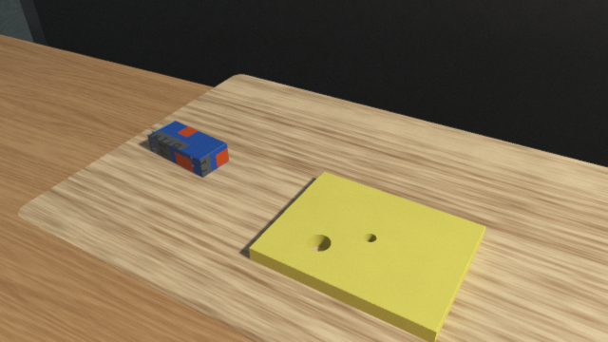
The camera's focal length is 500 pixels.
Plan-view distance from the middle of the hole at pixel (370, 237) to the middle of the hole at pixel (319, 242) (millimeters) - 45 millimetres
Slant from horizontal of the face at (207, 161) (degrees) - 89°
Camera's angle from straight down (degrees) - 54°
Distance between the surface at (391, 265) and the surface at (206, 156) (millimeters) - 232 millimetres
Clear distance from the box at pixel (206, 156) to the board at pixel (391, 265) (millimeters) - 112 millimetres
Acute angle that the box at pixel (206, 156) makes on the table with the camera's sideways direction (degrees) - 37°
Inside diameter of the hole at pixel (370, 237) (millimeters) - 11 millimetres
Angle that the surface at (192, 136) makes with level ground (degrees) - 0°
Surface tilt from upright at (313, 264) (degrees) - 90°
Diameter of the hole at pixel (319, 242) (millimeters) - 21 millimetres
